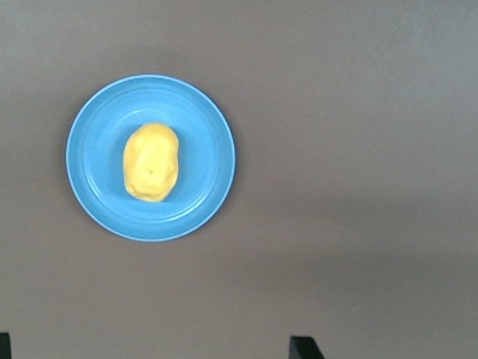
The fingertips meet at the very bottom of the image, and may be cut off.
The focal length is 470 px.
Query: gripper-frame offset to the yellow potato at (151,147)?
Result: 2.4 centimetres left, 4.7 centimetres up, 36.8 centimetres forward
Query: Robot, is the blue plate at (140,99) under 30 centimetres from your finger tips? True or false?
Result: False
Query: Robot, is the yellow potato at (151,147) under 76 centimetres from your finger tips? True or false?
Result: True
